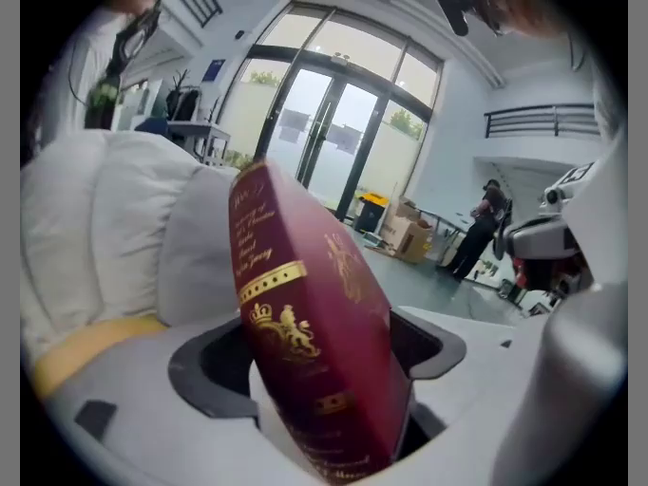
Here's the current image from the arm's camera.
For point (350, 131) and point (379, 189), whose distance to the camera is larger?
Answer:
point (379, 189)
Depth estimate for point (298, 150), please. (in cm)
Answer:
210
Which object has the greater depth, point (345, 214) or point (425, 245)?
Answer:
point (345, 214)
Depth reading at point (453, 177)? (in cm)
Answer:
212
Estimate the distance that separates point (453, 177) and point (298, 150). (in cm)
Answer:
295
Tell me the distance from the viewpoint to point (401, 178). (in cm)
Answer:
238
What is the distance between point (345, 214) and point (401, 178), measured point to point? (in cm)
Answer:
127
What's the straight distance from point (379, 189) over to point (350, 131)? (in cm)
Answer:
113
